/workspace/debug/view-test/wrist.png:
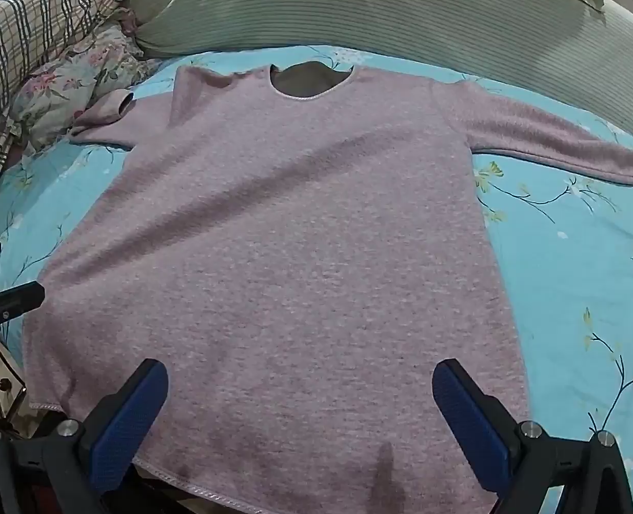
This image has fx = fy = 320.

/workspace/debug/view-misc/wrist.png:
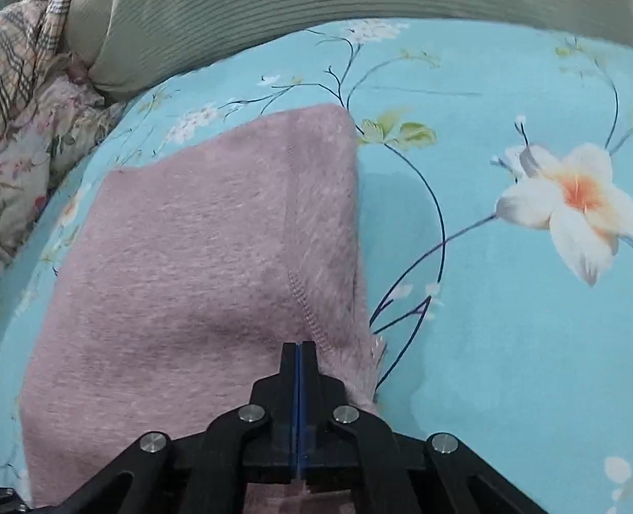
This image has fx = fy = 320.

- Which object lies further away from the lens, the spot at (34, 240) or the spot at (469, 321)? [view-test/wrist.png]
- The spot at (34, 240)
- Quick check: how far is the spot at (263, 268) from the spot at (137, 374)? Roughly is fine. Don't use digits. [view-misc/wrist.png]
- Seventy-seven millimetres
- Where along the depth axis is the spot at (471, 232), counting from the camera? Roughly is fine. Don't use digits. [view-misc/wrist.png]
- One hundred sixty millimetres
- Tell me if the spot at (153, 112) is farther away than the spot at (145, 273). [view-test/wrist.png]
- Yes
